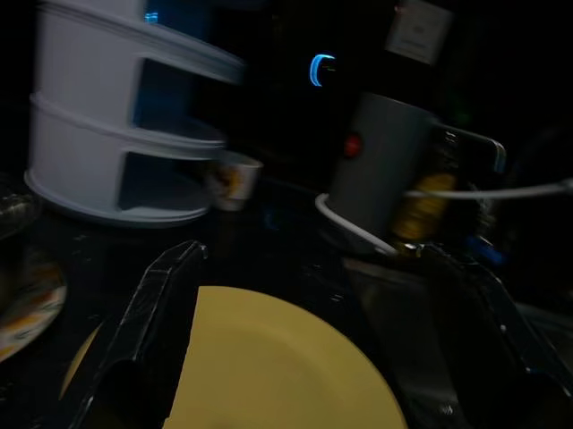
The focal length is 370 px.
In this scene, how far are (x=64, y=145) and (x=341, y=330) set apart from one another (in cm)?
36.0

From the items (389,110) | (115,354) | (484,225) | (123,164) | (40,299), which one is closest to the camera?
(115,354)

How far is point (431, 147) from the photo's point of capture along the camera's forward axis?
620mm

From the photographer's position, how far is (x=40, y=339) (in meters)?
0.25

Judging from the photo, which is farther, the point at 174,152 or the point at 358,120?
the point at 358,120

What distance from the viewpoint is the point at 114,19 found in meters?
0.35

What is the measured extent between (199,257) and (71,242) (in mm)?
338

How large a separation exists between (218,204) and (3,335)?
14.20 inches

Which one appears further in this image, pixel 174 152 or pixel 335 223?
pixel 335 223

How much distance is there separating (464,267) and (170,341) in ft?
0.22

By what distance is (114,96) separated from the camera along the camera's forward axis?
0.38 meters

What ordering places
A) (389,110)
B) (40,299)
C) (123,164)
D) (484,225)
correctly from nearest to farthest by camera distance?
1. (40,299)
2. (123,164)
3. (389,110)
4. (484,225)

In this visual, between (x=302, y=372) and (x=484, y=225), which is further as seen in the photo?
(x=484, y=225)

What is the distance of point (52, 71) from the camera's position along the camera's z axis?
383 millimetres

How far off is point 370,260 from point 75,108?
47.2 centimetres

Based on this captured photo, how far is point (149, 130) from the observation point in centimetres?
41.3

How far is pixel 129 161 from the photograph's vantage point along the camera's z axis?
41.1cm

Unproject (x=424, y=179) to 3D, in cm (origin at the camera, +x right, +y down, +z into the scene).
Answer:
(23.8, -5.6, 64.7)

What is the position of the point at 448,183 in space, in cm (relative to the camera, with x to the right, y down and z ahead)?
(27.8, -4.8, 64.1)

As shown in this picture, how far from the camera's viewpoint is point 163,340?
0.234ft

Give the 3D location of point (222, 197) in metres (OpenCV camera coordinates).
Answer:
(-0.108, -0.021, 0.574)

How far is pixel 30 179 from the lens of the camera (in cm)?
42.9
